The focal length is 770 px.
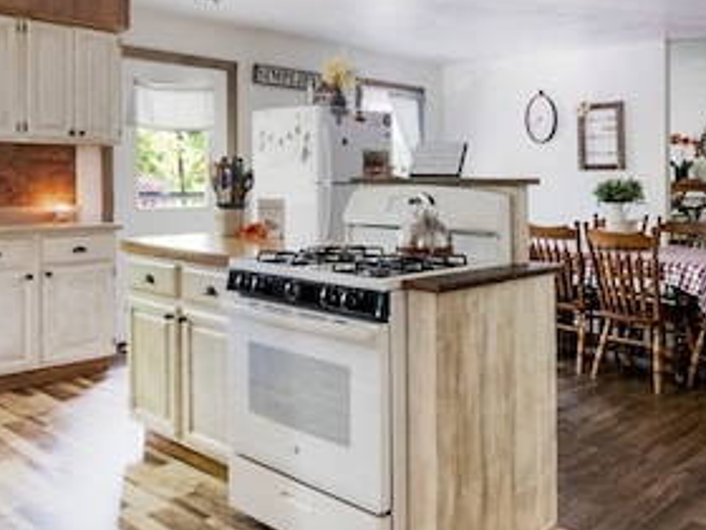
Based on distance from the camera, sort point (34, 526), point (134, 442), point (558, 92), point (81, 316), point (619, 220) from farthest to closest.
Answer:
point (558, 92)
point (619, 220)
point (81, 316)
point (134, 442)
point (34, 526)

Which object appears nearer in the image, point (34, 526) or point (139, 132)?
point (34, 526)

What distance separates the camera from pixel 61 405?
168 inches

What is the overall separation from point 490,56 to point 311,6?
100 inches

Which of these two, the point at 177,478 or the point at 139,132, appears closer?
the point at 177,478

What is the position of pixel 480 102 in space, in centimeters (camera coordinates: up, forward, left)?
(162, 746, -128)

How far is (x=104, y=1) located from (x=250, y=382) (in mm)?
3182

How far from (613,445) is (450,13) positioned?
321 cm

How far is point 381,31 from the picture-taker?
5956 mm

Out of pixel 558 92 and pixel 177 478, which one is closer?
pixel 177 478

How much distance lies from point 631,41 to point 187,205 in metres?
3.83

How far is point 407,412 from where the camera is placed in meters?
2.23

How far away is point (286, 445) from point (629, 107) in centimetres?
496

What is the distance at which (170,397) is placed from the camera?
3.31 meters

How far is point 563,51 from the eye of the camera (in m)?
6.69

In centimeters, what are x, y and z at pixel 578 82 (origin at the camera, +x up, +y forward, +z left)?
(165, 668, -204)

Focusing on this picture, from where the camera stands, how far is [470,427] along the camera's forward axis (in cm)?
228

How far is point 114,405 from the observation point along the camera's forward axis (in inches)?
167

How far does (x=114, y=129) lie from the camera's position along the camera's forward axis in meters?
4.96

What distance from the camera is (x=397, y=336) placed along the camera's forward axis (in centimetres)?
218

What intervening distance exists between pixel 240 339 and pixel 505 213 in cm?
99

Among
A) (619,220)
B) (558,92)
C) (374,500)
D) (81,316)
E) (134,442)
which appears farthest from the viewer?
(558,92)

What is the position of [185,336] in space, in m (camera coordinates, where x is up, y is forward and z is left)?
(-0.28, 3.19, 0.66)
